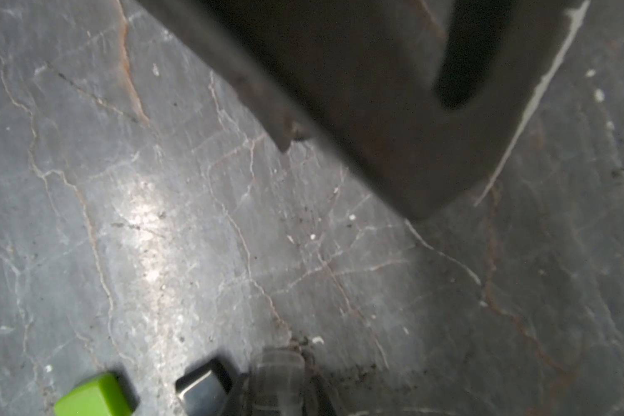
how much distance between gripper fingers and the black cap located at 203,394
The black cap located at 203,394 is 2.7 cm away.
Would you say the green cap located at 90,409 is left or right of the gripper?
Left, that's it.
